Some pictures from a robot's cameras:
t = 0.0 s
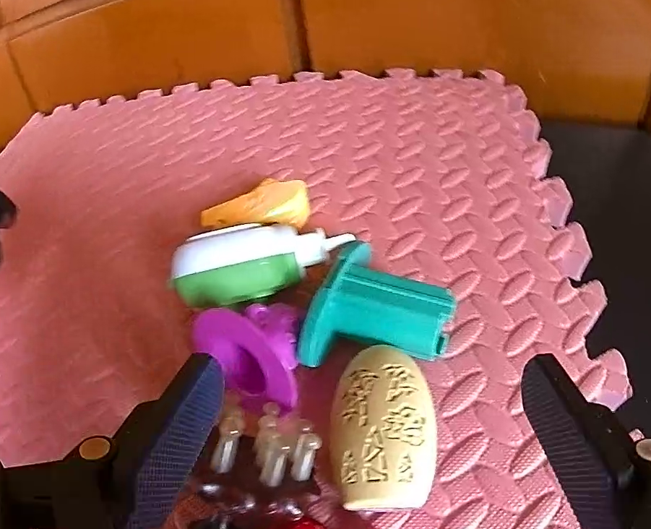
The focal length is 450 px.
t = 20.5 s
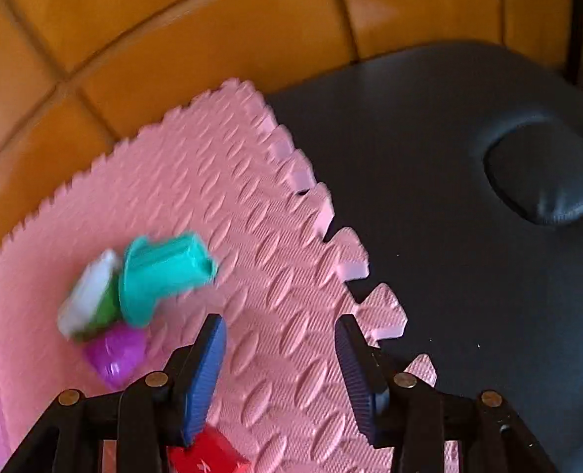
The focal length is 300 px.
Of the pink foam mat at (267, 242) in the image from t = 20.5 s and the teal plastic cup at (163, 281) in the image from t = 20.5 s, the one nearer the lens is the teal plastic cup.
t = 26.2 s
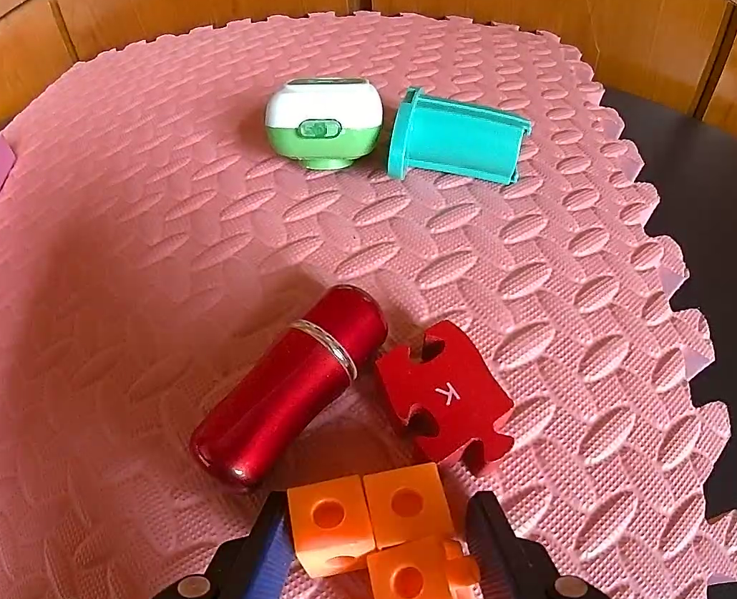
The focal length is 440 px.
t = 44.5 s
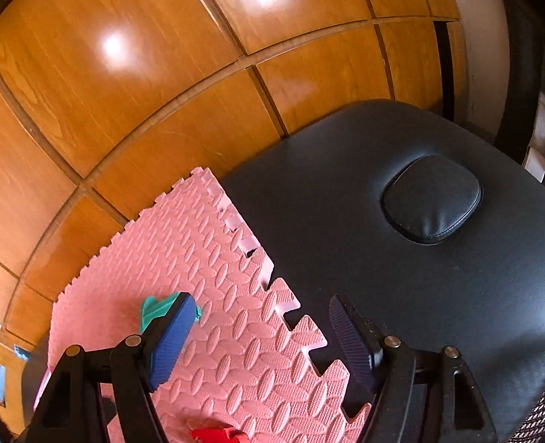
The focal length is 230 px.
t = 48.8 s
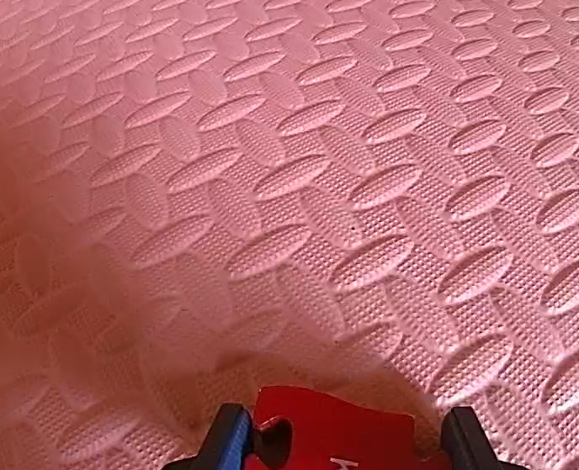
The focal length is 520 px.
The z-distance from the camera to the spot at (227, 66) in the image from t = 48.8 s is 22 centimeters.
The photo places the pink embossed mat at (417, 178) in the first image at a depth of 29 centimeters.
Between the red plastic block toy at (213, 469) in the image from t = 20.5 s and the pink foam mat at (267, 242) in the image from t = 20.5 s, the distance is 15 centimeters.
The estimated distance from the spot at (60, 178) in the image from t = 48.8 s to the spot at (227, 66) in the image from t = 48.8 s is 9 centimeters.
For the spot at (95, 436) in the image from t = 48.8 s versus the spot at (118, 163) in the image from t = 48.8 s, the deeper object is the spot at (118, 163) in the image from t = 48.8 s.
